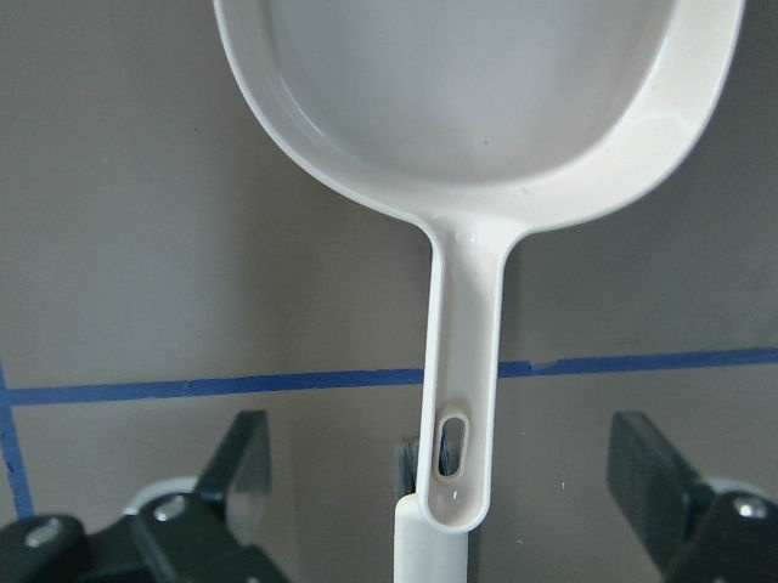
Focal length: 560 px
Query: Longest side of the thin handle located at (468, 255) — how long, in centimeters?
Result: 13.0 centimetres
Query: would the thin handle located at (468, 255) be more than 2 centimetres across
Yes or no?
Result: Yes
